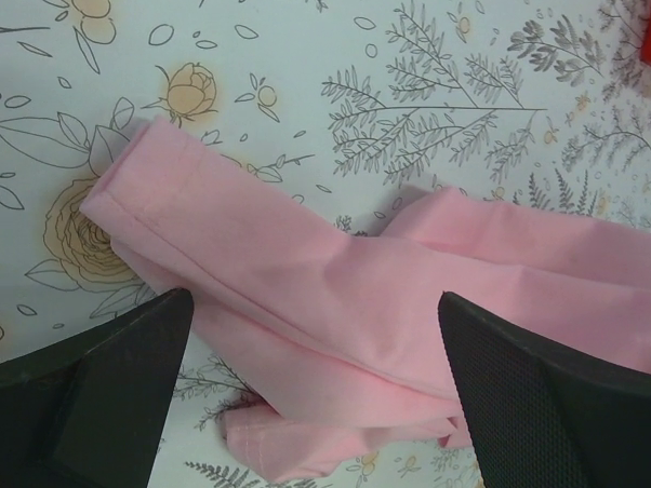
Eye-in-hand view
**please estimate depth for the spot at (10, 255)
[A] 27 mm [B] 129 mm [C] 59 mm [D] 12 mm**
B

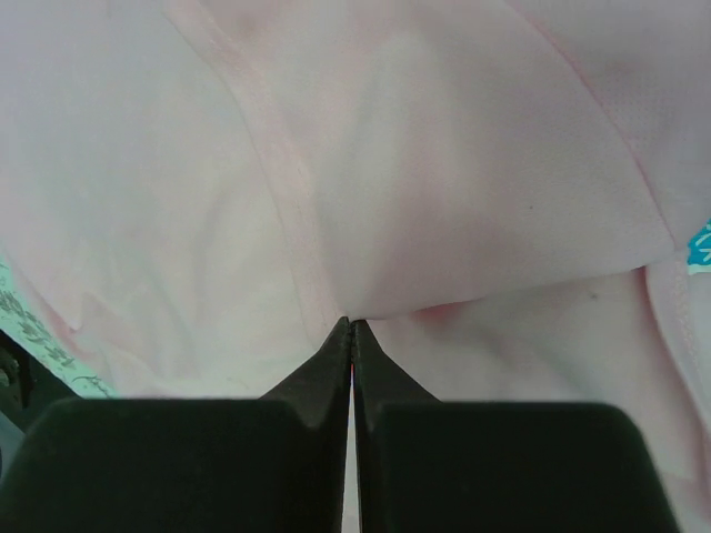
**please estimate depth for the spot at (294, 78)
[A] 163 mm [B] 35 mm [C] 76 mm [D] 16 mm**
A

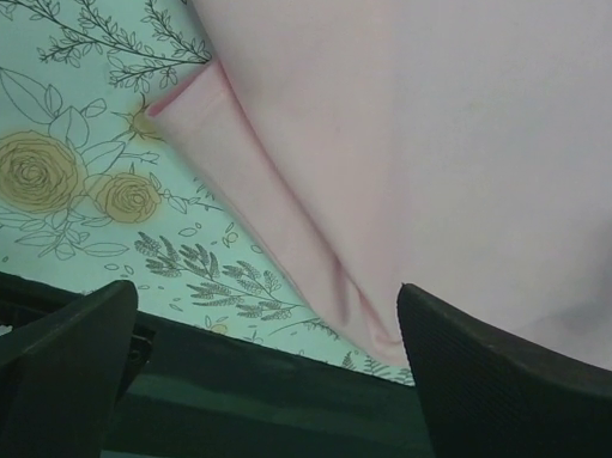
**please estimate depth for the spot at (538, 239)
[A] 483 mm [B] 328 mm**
B

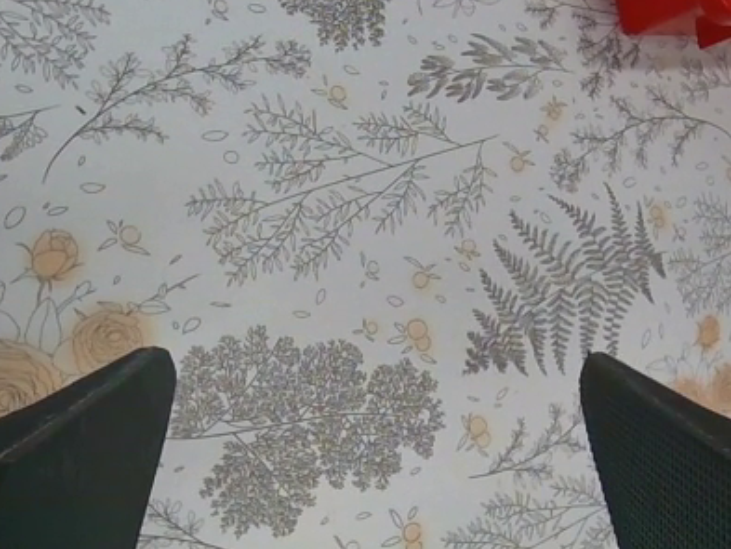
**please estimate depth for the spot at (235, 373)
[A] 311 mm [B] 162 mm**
A

